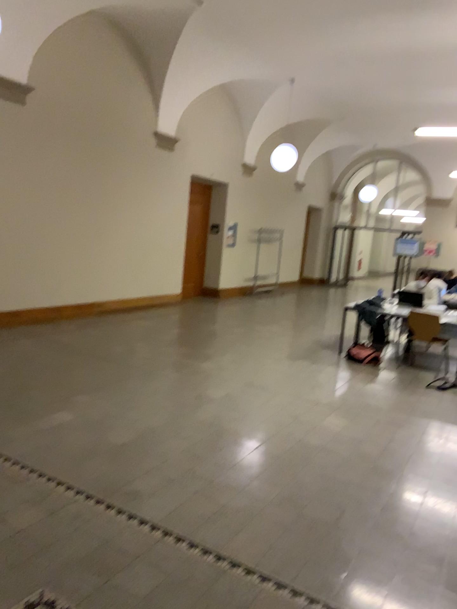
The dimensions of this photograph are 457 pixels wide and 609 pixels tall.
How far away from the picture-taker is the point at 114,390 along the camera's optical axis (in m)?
4.56

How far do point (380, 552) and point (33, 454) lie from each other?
2183mm

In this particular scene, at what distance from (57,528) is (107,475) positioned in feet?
1.86

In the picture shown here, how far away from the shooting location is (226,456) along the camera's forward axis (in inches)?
138

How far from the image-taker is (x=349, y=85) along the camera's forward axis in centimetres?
445

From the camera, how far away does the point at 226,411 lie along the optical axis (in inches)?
170

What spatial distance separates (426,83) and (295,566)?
348 cm

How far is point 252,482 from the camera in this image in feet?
10.5

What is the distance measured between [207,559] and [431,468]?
1.98 m

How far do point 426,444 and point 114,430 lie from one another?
2461 mm

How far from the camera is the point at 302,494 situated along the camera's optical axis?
3.12 m

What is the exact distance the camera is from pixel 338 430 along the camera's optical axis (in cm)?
417

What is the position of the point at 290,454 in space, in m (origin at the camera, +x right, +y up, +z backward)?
(0.45, -1.13, -3.66)

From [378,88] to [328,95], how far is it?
719 millimetres

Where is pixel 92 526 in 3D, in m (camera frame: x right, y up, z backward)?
(-0.69, -1.17, -2.60)

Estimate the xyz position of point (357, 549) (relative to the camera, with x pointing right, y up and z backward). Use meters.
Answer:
(0.67, -1.31, -2.62)

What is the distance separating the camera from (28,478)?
9.83ft

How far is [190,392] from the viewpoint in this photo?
15.3 feet
